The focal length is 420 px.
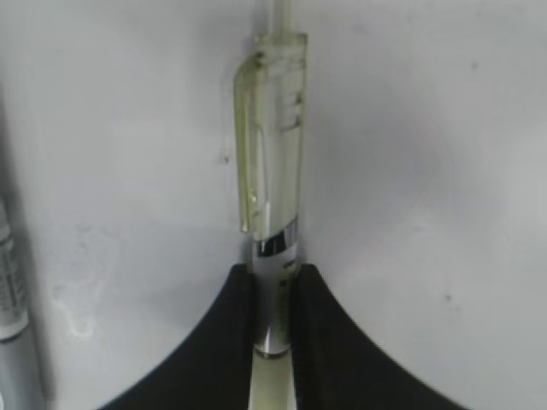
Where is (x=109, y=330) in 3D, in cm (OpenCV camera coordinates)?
(-5.1, 4.4, 13.0)

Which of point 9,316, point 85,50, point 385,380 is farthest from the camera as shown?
point 9,316

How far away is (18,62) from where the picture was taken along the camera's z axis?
0.095 m

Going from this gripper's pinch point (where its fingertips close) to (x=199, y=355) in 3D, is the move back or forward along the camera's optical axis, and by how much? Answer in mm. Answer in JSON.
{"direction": "back", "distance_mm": 46}

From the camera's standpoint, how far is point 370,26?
95mm

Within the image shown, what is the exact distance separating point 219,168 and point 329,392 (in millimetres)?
62

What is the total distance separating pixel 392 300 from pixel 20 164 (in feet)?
0.363

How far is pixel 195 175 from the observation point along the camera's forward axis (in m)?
0.109

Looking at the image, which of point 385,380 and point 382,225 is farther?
point 382,225

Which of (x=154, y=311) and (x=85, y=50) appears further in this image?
(x=154, y=311)

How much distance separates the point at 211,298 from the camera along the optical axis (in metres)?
0.127

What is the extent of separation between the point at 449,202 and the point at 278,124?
54 mm

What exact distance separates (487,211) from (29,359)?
0.140m

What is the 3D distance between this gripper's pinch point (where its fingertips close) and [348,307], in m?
0.029

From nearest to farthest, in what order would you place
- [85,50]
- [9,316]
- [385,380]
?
[385,380] → [85,50] → [9,316]

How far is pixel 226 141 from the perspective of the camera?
105 mm

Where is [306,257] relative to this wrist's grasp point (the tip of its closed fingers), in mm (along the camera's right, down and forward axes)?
(10, -5, 1)

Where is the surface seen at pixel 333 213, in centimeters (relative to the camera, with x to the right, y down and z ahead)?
(1.6, 0.7, 11.6)

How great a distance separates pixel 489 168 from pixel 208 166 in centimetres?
7.4

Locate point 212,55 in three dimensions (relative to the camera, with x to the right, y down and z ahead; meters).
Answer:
(-0.014, -0.030, 0.096)

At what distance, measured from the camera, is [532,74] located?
10.1 cm

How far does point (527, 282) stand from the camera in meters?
0.130

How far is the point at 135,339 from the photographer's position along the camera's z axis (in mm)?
132

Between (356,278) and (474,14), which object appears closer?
(474,14)

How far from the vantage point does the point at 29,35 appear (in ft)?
0.302

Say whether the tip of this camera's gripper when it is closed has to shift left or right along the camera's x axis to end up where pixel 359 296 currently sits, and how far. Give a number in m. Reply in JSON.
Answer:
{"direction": "right", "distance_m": 0.027}
